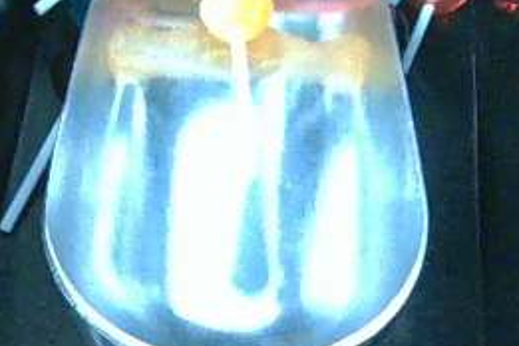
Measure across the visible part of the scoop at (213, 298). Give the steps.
True size ≈ 4.6 cm
Edge pixels: (66, 298), (406, 298)
Size in the image = 406 − 66 = 340 px
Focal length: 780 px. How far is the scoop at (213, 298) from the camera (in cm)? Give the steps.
Depth = focal length × true size / size in the image = 780 × 4.6 / 340 = 10.6 cm
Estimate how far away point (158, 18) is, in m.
0.139
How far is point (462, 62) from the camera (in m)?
0.175
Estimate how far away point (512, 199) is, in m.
0.146
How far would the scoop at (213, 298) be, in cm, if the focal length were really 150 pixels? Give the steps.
Depth = focal length × true size / size in the image = 150 × 4.6 / 340 = 2.0 cm
